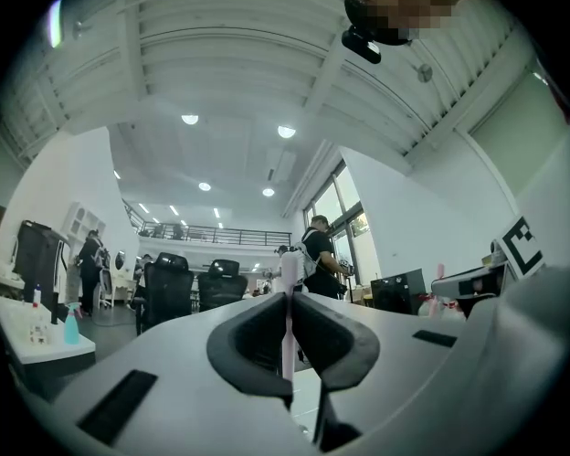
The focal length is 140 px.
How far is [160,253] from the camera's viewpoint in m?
1.080

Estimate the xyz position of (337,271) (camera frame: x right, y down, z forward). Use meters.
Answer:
(0.528, 0.444, 1.309)

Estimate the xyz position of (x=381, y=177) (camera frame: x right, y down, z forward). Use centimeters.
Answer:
(203.0, -105.1, 246.2)

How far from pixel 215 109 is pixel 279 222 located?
652.5 cm

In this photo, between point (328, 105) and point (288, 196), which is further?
point (288, 196)

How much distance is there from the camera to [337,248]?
4.234 metres

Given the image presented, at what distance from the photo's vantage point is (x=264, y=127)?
3.950 meters

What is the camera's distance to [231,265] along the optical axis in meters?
1.359

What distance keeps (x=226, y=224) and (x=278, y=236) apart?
2679 mm

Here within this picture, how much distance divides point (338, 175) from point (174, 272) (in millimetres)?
4979

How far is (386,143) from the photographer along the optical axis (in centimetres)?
163.2

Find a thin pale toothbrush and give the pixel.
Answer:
[288,333]

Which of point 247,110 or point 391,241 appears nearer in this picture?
point 247,110

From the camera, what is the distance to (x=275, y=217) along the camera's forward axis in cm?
746.6

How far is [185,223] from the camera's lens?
242.24 inches

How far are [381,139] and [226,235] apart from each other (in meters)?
6.655

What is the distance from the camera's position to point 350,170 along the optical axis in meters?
3.400

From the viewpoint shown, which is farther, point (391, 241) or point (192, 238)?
point (192, 238)
